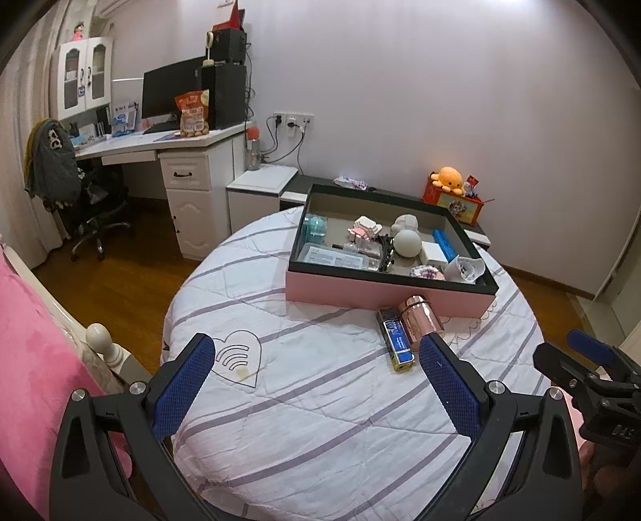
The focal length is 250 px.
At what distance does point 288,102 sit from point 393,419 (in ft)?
4.987

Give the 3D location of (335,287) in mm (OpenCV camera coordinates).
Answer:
(23, 26, 280)

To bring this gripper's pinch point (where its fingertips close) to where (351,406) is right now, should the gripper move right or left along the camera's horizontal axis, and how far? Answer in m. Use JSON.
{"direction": "right", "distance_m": 0.034}

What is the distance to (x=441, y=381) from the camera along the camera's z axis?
0.083 metres

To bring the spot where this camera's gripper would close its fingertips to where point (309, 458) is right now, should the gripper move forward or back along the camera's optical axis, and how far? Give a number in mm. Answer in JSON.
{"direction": "forward", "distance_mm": 29}

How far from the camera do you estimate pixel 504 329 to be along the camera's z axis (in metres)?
0.279

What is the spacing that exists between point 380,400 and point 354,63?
4.862ft

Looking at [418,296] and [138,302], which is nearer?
[418,296]

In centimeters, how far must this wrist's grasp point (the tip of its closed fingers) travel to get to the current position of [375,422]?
13.8

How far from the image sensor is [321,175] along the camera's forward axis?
148.3 cm

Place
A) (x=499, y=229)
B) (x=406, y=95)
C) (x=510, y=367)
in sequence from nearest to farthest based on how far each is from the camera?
1. (x=510, y=367)
2. (x=406, y=95)
3. (x=499, y=229)

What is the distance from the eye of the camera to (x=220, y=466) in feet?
0.480

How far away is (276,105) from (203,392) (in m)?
1.501

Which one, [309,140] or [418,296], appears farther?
[309,140]

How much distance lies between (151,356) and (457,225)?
3.961ft

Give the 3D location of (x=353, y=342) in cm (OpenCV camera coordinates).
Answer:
(4.2, 8.6, 26.0)

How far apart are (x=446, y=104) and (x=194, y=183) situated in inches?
56.52

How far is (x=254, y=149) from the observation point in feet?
4.317

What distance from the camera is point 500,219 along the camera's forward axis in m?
1.382

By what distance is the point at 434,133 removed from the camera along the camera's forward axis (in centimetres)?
117.5

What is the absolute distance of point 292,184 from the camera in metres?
1.346

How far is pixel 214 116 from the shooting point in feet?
3.275

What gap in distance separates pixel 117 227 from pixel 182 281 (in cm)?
103.2

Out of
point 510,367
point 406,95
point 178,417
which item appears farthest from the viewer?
point 406,95

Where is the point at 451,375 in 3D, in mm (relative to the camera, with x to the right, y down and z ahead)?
(52, 42, 76)

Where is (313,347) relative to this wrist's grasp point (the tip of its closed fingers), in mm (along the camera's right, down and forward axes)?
(-1, 53, 120)
